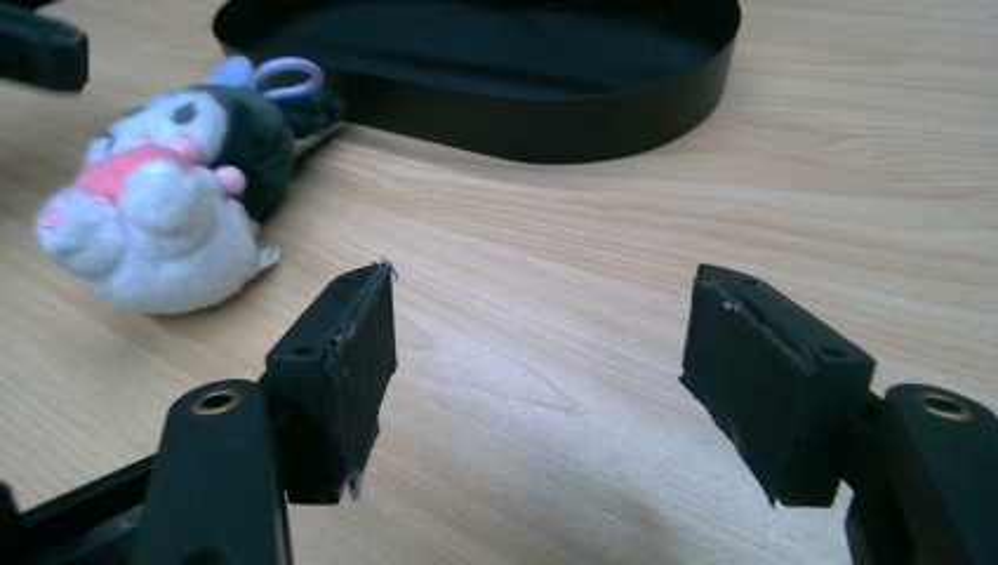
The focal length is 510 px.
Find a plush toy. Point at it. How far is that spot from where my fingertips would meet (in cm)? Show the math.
Where the fingertips would meet: pixel (538, 312), depth ≈ 11.2 cm
Plush toy: pixel (147, 229), depth ≈ 14.5 cm
Forward = object depth − fingertip depth = 14.5 − 11.2 = 3.3 cm
Right of the fingertips ≈ -10.9 cm
Down from the fingertips ≈ -2.2 cm
Total distance = √(forward² + right² + down²) = √(3.3² + (-10.9)² + (-2.2)²) = 11.6 cm
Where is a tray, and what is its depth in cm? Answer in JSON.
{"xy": [521, 81], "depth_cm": 26.0}
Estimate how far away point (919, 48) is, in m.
0.247
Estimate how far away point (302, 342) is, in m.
0.070
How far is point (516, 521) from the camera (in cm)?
12.3
